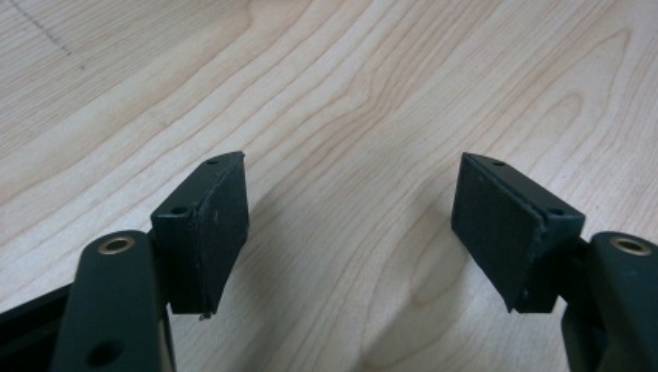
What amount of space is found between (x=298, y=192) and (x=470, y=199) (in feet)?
0.172

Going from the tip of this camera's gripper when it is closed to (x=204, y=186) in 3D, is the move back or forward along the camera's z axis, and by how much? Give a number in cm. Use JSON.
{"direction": "back", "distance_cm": 3.3}

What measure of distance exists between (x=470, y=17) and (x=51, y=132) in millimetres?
172

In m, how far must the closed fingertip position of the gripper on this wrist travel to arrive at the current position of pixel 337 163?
0.008

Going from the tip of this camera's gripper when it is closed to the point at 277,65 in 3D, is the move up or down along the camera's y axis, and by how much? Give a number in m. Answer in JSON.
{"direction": "up", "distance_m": 0.043}

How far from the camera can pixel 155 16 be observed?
0.145 m

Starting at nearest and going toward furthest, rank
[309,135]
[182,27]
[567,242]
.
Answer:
[567,242], [309,135], [182,27]

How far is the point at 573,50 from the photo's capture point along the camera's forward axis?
140 millimetres

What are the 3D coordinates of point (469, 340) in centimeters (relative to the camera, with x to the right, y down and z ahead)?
(3.8, 4.2, 9.1)

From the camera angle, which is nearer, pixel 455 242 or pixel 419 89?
pixel 455 242

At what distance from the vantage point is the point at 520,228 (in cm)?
6.3

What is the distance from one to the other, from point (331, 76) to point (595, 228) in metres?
0.104

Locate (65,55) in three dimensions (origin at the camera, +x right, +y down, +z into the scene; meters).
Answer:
(-0.106, -0.053, 0.134)

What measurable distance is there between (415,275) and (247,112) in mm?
80

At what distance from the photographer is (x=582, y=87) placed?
0.131 metres

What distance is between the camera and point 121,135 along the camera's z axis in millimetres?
118

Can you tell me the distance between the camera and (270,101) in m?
0.126

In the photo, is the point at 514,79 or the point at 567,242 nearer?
the point at 567,242

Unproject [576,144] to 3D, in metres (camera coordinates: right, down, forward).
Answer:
(0.088, -0.015, 0.119)

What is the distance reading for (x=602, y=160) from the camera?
0.117 meters

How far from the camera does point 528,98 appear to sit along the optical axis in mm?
128

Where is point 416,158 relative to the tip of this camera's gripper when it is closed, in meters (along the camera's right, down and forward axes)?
(0.025, -0.005, 0.008)

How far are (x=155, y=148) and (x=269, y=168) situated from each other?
40 mm

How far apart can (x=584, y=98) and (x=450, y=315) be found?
0.101m

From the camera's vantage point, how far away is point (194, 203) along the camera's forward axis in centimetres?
6.8

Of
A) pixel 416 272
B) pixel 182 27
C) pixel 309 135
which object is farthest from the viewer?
pixel 182 27

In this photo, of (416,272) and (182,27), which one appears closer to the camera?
(416,272)
